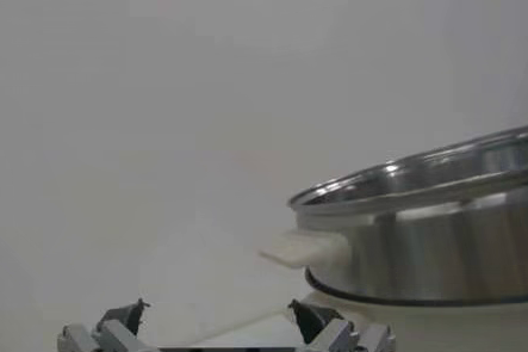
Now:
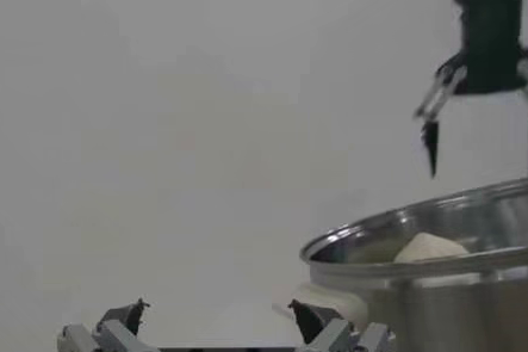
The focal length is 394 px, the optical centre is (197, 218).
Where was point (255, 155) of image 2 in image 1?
[245, 117]
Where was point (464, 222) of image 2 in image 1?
[447, 175]
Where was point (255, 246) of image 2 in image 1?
[245, 208]
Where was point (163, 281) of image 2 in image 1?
[153, 242]
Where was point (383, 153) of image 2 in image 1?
[372, 115]
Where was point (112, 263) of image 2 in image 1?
[102, 225]
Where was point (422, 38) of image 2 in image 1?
out of view
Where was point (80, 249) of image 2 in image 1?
[69, 212]
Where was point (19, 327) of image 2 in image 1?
[10, 289]
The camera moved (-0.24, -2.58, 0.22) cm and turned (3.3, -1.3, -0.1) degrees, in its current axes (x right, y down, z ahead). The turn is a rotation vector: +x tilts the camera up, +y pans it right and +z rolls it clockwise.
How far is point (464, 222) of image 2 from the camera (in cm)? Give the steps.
In image 1: (447, 175)
Lens distortion: small
With the camera's turn undone = (447, 175) rotated by (-3.3, 1.3, 0.1) degrees = (459, 198)
Parallax in y = 198 - 222 = -24 px
Pixels from centre = 198 - 218 = -20 px
Depth = (focal length · move down - pixels from centre · move ahead) / parallax = (394 · (-2.58) - (-20) · 0.22) / (-24) = (-1016.52 - (-4.4)) / (-24) = -1012.12 / (-24) = 42.2 cm
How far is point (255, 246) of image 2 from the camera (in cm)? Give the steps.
In image 1: (245, 208)
Lens distortion: small
With the camera's turn undone = (245, 208) rotated by (-3.3, 1.3, 0.1) degrees = (254, 231)
Parallax in y = 231 - 246 = -15 px
Pixels from centre = 231 - 218 = 13 px
Depth = (focal length · move down - pixels from centre · move ahead) / parallax = (394 · (-2.58) - 13 · 0.22) / (-15) = (-1016.52 - 2.86) / (-15) = -1019.38 / (-15) = 68.0 cm
